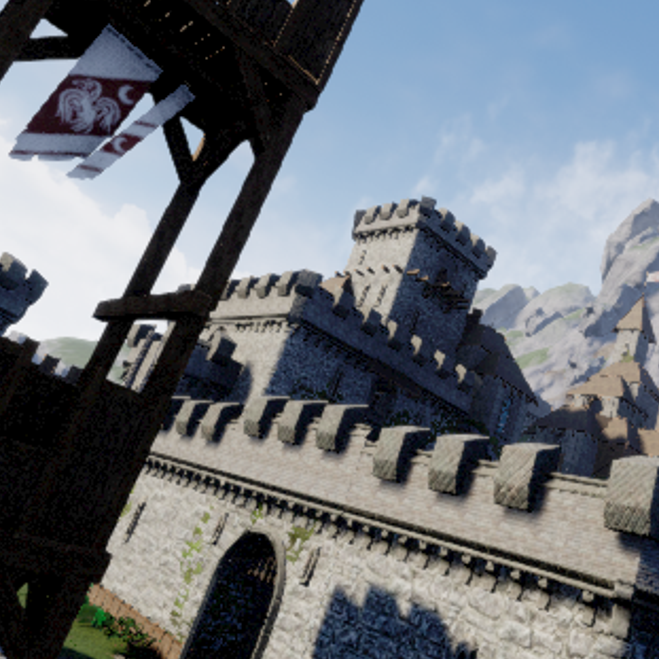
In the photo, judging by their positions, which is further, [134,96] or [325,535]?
[325,535]

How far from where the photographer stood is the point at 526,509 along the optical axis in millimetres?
20046

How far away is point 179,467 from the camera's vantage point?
38.4 m

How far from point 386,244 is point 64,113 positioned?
56523mm

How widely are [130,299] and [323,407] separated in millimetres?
19953

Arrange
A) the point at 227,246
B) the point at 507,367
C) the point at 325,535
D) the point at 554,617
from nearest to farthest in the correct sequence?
the point at 227,246
the point at 554,617
the point at 325,535
the point at 507,367

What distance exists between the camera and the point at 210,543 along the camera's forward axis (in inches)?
1315

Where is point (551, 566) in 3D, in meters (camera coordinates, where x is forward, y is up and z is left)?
(18.89, -6.79, -6.43)

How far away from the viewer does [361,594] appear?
2481 centimetres

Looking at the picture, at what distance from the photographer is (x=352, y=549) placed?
2611 cm

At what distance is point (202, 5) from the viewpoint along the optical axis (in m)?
10.7

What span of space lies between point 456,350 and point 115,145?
57.3 metres

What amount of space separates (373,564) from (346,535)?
2.10 meters

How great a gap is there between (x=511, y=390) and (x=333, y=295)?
22.4 m

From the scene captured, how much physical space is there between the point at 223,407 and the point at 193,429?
3288 mm

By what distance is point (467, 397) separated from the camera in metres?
59.6

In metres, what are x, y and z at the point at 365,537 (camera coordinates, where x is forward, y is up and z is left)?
(25.68, -7.71, -1.50)

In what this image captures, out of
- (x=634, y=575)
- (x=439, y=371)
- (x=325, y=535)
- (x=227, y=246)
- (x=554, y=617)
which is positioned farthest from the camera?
(x=439, y=371)

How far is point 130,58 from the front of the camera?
1237 centimetres

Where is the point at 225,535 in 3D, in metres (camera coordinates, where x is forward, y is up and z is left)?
(32.89, -9.45, 4.53)

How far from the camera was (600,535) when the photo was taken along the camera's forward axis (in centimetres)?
1817

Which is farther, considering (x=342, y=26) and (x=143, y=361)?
(x=143, y=361)
